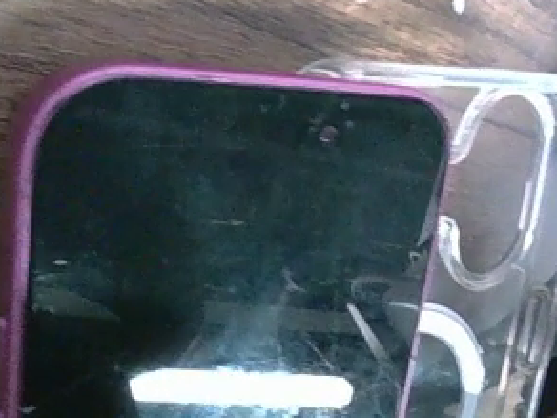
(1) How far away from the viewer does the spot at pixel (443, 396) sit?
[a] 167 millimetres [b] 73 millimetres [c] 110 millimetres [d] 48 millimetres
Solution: a
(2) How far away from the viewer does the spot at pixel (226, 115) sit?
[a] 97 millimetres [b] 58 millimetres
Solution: a
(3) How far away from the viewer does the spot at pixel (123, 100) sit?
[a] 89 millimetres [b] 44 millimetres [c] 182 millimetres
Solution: a
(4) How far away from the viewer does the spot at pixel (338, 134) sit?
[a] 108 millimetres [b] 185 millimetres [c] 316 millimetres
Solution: a
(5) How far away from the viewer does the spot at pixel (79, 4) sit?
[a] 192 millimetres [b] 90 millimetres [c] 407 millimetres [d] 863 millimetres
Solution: b
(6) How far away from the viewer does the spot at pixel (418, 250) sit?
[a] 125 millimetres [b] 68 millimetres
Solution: a
